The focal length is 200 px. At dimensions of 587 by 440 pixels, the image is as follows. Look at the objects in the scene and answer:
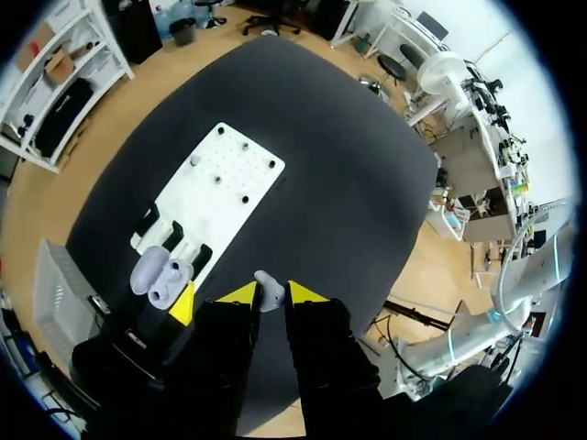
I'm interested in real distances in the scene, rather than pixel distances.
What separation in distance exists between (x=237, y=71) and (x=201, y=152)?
24.3 cm

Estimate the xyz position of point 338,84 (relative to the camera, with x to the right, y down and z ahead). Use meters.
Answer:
(0.153, -0.340, 0.412)

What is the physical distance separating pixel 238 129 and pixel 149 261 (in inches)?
11.98

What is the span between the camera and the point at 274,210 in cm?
34.3

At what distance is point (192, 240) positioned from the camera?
30.6 cm

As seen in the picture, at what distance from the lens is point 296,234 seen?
34.4 centimetres

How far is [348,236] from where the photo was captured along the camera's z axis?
14.19 inches

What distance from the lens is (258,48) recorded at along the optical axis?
39.4 centimetres

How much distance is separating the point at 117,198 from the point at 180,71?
1.520 meters

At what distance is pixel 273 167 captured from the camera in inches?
13.53

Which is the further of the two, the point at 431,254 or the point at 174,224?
the point at 431,254

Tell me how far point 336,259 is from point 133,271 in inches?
12.77

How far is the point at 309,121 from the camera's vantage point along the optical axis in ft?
1.242

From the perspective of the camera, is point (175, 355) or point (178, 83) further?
point (178, 83)

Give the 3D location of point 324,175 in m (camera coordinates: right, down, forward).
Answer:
(0.085, -0.075, 0.367)

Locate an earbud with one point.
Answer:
(267, 289)

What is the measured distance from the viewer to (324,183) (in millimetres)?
365
